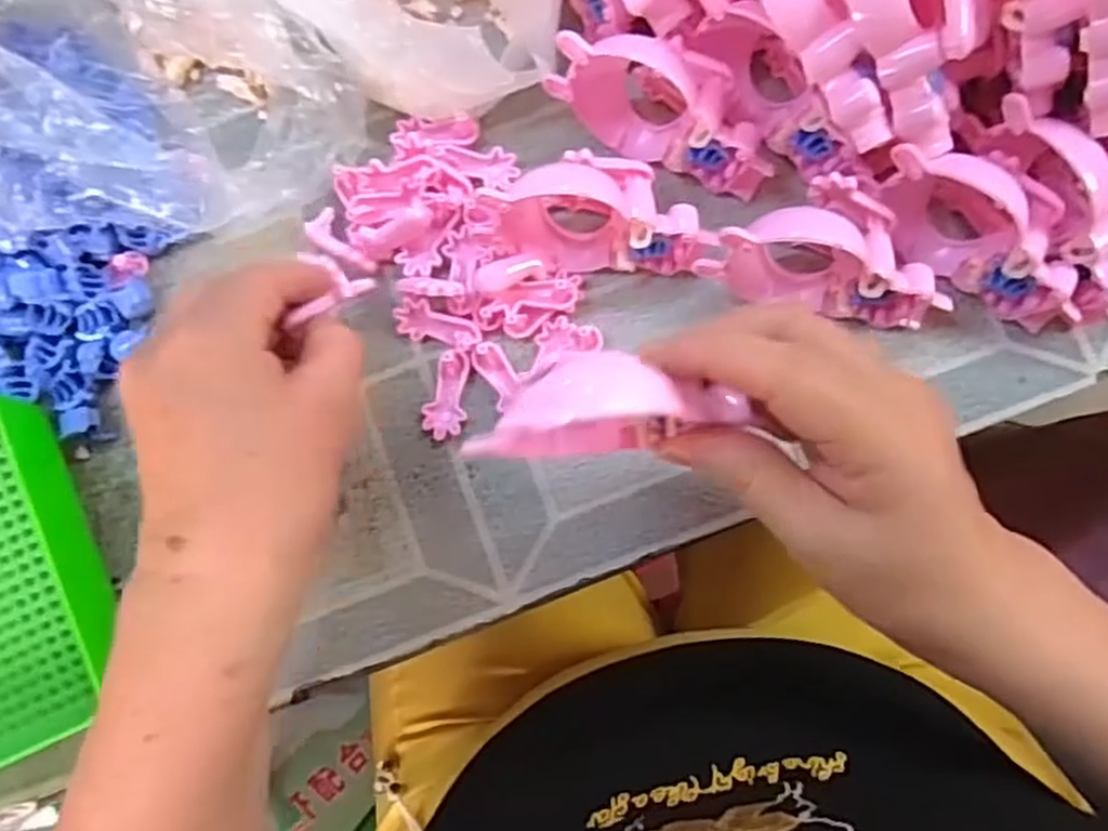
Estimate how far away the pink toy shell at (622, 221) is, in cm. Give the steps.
Edge pixels: (501, 233), (717, 237)
Actual size: about 9.2 cm
Size in pixels = sqrt((717 - 501)^2 + (237 - 233)^2) = 216 px
Focal length: about 780 px
Depth = focal length * actual size / size in pixels = 780 * 9.2 / 216 = 33.2 cm
